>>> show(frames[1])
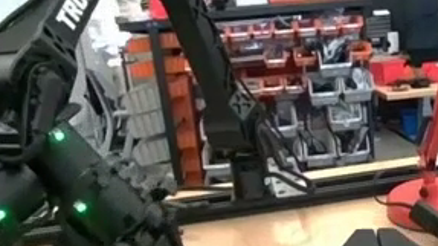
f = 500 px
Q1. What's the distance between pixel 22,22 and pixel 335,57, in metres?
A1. 2.027

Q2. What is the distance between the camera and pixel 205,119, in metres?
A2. 0.699

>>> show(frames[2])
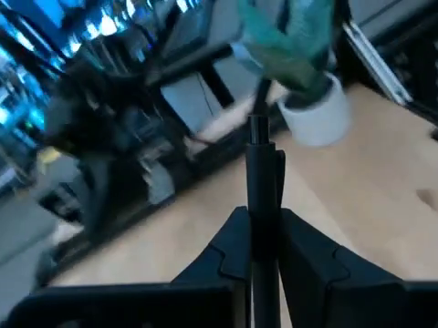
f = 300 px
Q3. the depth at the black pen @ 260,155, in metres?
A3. 0.094

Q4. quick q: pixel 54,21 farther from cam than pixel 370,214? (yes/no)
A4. yes

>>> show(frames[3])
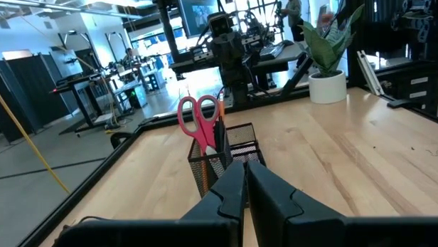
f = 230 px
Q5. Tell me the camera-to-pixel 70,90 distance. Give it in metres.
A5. 3.744

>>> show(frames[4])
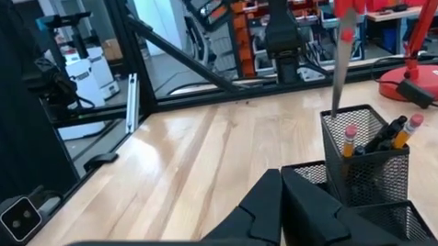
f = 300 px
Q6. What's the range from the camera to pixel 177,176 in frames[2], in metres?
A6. 0.555

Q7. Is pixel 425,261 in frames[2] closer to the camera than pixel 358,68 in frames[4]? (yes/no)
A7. yes

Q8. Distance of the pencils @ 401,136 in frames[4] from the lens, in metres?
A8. 0.219

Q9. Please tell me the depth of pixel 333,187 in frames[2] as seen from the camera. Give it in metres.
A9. 0.395

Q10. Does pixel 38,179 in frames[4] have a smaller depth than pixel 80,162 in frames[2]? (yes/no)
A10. no

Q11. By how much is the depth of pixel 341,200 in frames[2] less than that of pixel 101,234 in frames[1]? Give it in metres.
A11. 0.087

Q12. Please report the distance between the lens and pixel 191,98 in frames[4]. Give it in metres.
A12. 0.782

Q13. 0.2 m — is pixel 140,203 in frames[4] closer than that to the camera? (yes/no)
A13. no

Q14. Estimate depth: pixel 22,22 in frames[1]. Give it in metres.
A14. 0.473

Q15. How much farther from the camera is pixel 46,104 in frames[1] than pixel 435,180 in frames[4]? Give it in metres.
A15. 0.118

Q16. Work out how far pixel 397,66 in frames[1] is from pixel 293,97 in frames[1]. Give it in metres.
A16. 0.615

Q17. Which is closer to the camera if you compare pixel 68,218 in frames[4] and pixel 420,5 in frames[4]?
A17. pixel 68,218 in frames[4]

